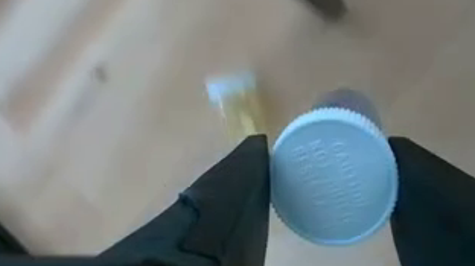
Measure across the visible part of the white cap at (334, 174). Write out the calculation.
True size ~ 2.6 cm
Opposite edges: (334, 108), (334, 243)
Size in pixels = 243 - 108 = 135 px
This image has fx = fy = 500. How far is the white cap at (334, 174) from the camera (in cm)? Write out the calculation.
Depth = focal length * true size / size in pixels = 500 * 2.6 / 135 = 9.6 cm
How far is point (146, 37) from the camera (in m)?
0.294
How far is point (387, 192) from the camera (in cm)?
9.3
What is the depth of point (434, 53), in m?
0.262
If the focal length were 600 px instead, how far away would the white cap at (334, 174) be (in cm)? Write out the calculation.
Depth = focal length * true size / size in pixels = 600 * 2.6 / 135 = 11.6 cm
